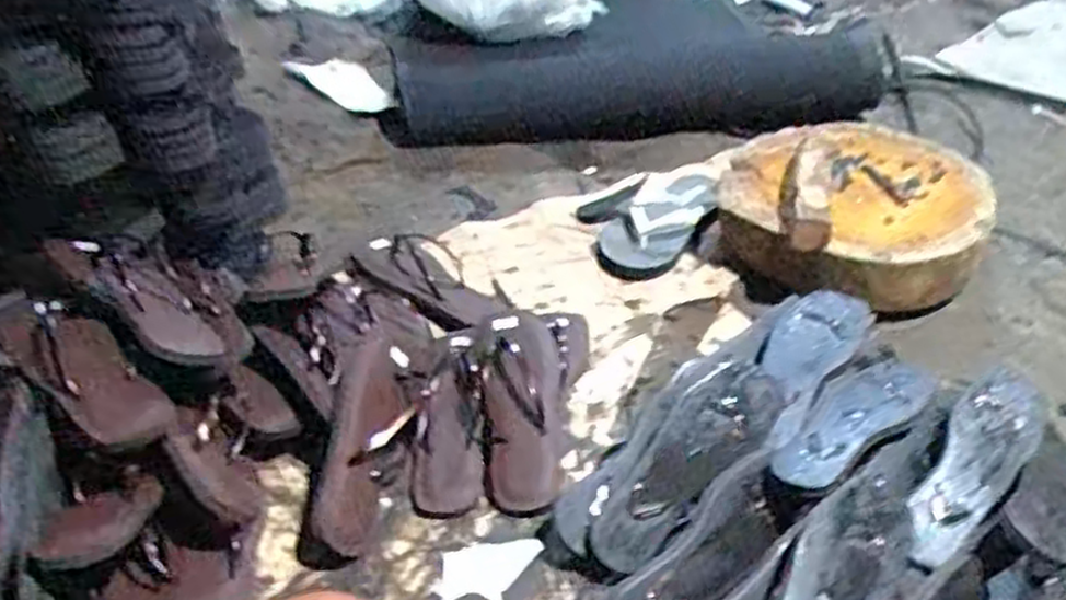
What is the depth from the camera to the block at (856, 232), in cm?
115.0
